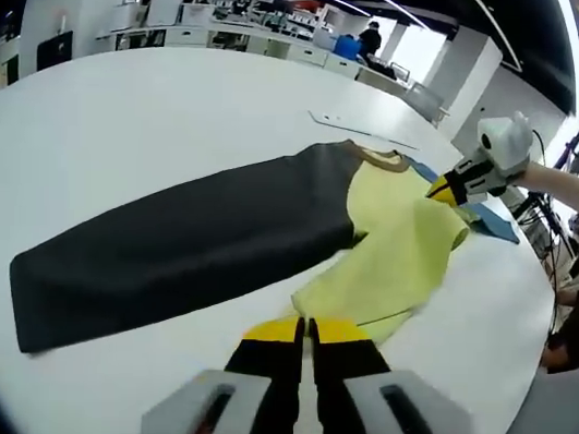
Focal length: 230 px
[request] How far back from the lens is point (254, 25)?
A) 602.5 cm
B) 362.6 cm
C) 218.2 cm
[reply] B
[request] Point (336, 72) closer than point (436, 291)?
A) No
B) Yes
[reply] A
[request] Identify whichever of point (366, 203) and point (406, 302) lies farther from the camera.
A) point (366, 203)
B) point (406, 302)
[reply] A
[request] Tell me the distance between the camera and point (482, 139).
A) 20.7 cm
B) 33.3 cm
[reply] A
[request] i need the depth for point (253, 161)
A) 25.1 cm
B) 14.9 cm
[reply] A
[request] What's the 3D distance point (366, 203) to point (336, 72)?
A) 118.4 cm
B) 915.8 cm
C) 234.2 cm
D) 463.1 cm
[reply] C
